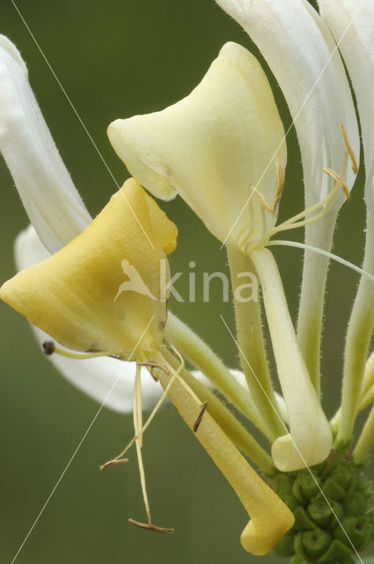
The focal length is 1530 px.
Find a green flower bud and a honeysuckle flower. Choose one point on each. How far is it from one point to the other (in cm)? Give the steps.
Green flower bud: at (354, 531), depth ≈ 12.0 cm
Honeysuckle flower: at (207, 181), depth ≈ 11.1 cm
Difference in the image plane ≈ 2.9 cm
Depth difference = 12.0 - 11.1 = 0.9 cm
Straight-line distance = sqrt(difference in the image plane^2 + depth difference^2) = sqrt(2.9^2 + 0.9^2) = 3.0 cm
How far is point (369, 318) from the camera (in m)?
0.121
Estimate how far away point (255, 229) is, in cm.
11.3
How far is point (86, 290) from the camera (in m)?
0.107
